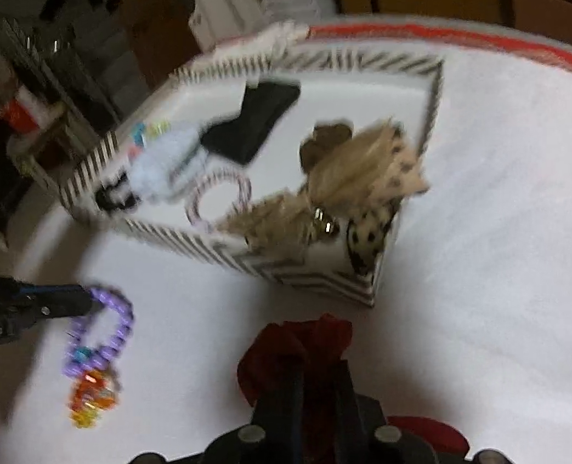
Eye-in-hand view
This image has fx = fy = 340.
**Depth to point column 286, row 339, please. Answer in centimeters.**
12.1 centimeters

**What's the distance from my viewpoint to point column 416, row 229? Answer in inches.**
7.6 inches

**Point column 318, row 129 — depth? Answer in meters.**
0.229 meters

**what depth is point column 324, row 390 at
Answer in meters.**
0.109 meters

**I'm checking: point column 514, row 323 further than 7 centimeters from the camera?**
yes

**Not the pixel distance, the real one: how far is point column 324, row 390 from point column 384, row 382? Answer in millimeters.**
54 millimeters

